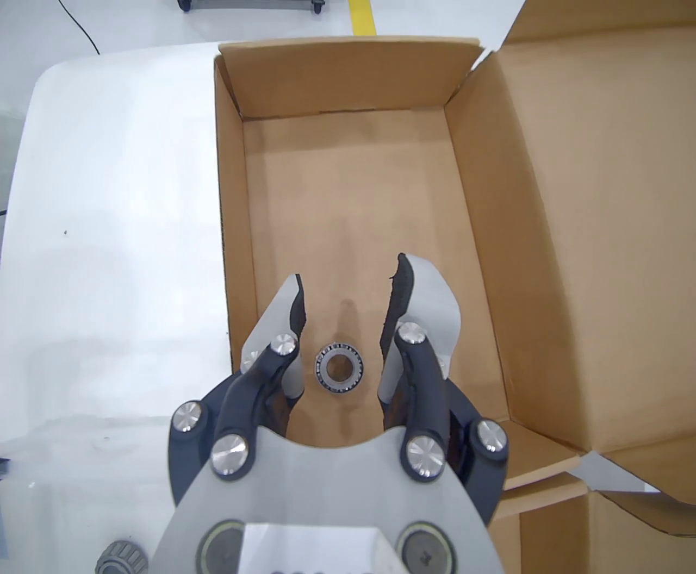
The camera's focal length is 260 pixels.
* **lens-to-point at (451, 319) distance:** 90 mm
* **the bearing near (337, 368) depth value:** 204 mm
